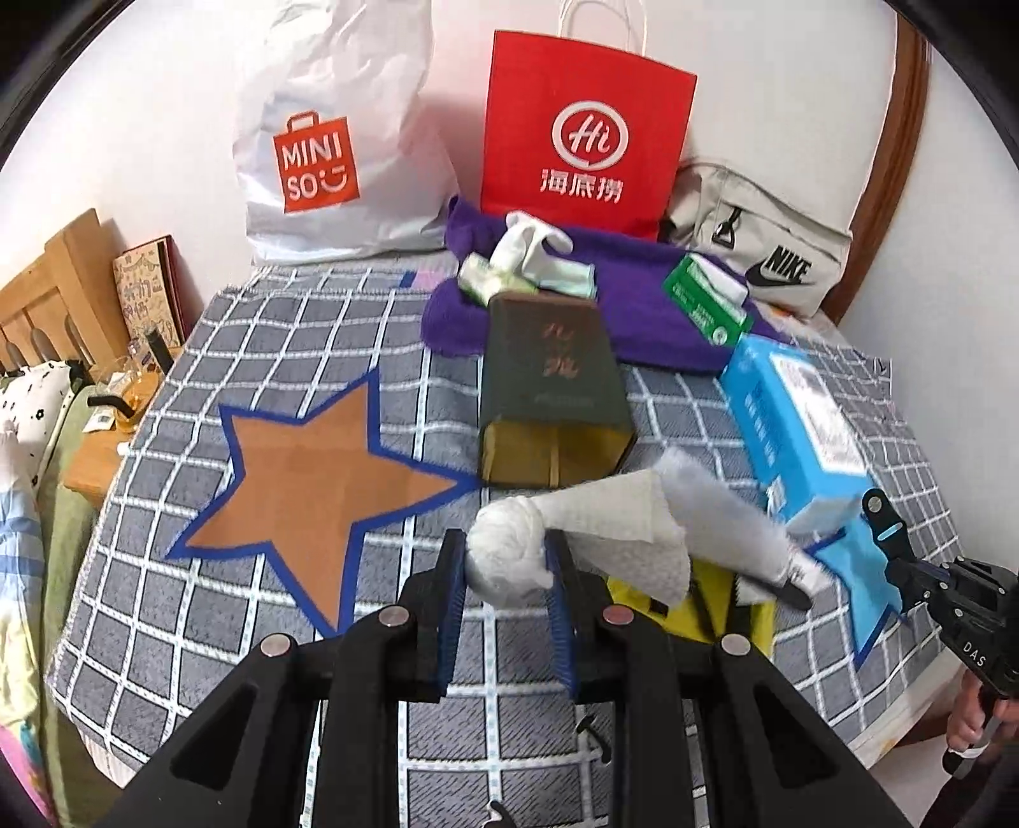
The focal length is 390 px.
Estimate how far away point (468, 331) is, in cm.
28.4
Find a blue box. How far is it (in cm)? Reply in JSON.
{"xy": [797, 427], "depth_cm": 21.8}
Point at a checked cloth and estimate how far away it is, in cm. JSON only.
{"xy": [255, 599], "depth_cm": 16.8}
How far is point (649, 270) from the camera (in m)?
0.431
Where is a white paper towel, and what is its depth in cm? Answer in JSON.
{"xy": [586, 532], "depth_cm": 12.4}
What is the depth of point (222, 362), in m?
0.267
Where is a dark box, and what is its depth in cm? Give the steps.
Location: (551, 395)
Opposite edges: (480, 386), (625, 387)
Span in pixels = sqrt((625 - 480)^2 + (387 - 386)^2) = 145 px
True span: about 7.9 cm
Depth = focal length * true span / span in pixels = 390 * 7.9 / 145 = 21.2 cm
